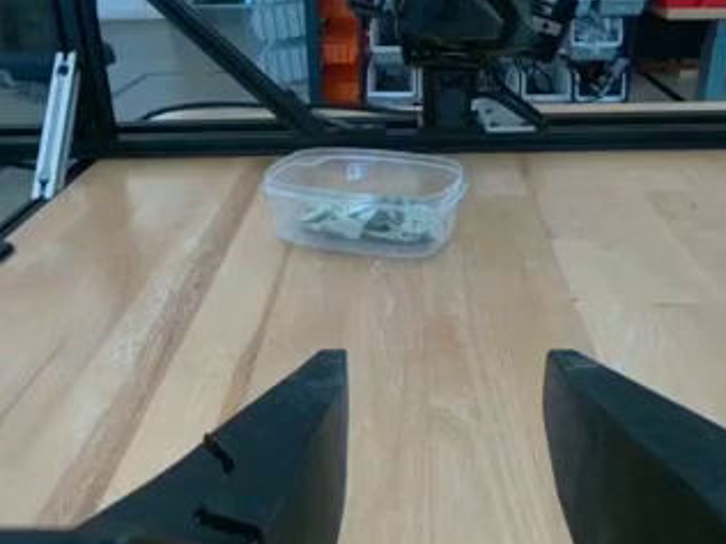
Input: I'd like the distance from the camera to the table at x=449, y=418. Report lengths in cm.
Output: Looks like 36.2 cm.
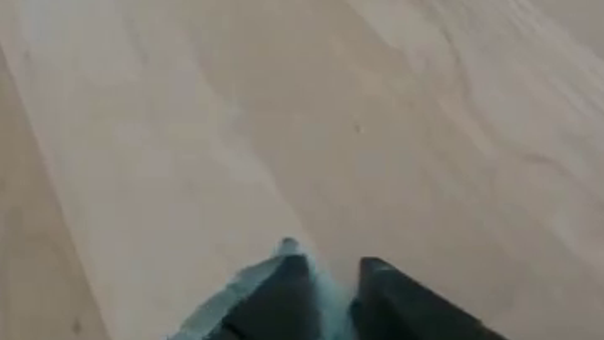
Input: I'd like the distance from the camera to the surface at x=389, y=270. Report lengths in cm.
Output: Looks like 9.8 cm.
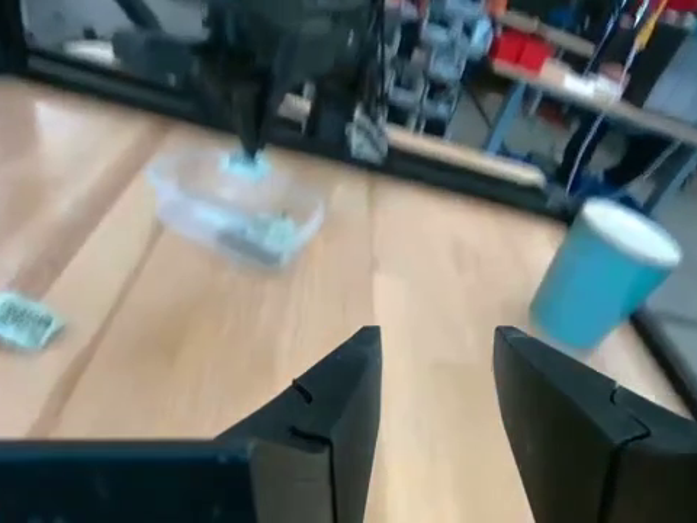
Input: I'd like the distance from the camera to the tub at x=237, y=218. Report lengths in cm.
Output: Looks like 39.6 cm.
